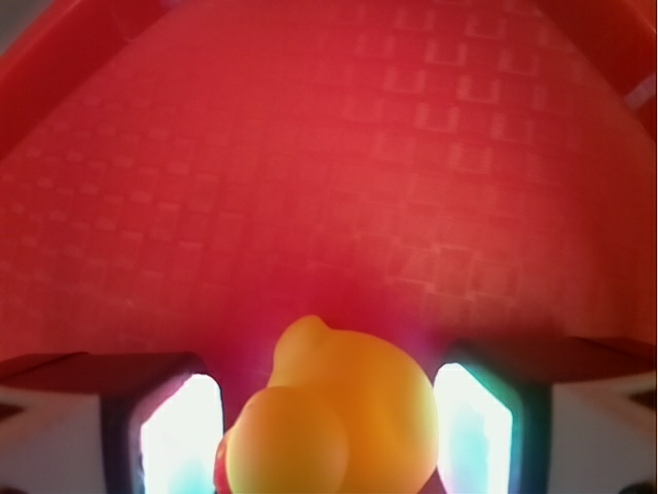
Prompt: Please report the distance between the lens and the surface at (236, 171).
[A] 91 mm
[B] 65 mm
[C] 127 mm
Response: [A] 91 mm

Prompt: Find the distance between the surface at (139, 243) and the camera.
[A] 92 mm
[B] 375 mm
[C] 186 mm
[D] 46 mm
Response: [A] 92 mm

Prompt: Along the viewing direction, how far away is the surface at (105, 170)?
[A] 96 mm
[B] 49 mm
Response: [A] 96 mm

